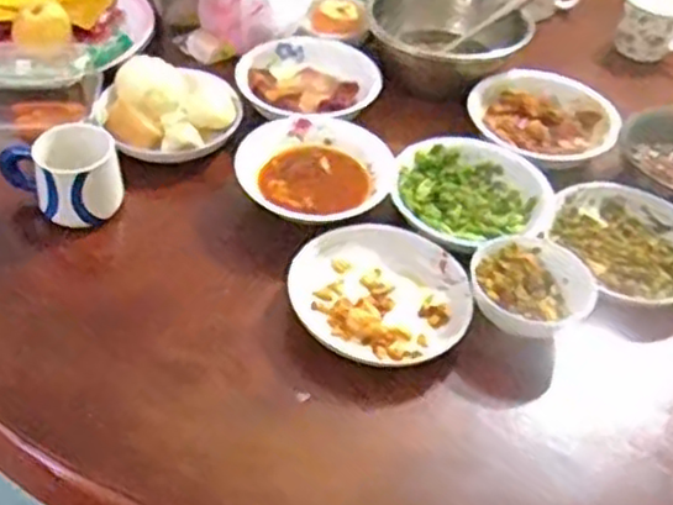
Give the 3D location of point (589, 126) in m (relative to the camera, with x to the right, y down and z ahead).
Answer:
(0.316, -0.159, 1.089)

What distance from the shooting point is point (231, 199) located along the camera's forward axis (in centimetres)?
93.3

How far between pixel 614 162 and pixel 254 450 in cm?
58.3

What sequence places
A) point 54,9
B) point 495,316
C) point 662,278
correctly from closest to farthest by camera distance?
point 495,316 → point 662,278 → point 54,9

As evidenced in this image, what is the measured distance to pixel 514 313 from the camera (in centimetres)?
83.2

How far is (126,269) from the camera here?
2.894 ft

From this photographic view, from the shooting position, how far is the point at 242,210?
36.29 inches

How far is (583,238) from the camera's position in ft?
3.124

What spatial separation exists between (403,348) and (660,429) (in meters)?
0.248

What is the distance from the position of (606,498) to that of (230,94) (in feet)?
2.070

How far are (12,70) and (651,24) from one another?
0.888m

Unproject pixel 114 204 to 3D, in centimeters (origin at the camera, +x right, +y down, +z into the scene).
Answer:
(-24.6, -5.3, 90.9)

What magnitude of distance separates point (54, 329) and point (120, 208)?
6.46 inches

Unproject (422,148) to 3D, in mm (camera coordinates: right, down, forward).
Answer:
(100, -121, 994)

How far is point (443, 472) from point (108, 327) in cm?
35.6

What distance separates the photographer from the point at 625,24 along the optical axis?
125.9 centimetres

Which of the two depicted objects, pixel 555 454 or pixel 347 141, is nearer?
pixel 555 454

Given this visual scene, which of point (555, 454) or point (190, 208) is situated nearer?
point (555, 454)

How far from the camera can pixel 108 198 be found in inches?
35.48

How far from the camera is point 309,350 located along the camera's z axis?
0.815m

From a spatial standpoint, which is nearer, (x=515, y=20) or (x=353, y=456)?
(x=353, y=456)

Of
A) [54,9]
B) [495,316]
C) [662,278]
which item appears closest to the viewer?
[495,316]

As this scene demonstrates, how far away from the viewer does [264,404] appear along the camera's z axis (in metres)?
0.781
